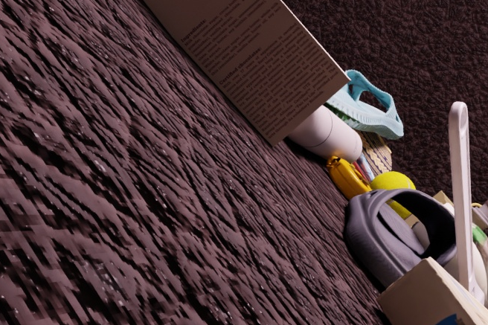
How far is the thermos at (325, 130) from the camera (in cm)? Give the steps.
Opposite edges: (305, 119), (355, 161)
True size across the view ≈ 7.8 cm
Size in pixels = √((355 - 305)² + (161 - 119)²) = 65 px
Focal length ≈ 680 px
Depth = focal length × true size / size in pixels = 680 × 7.8 / 65 = 81.6 cm
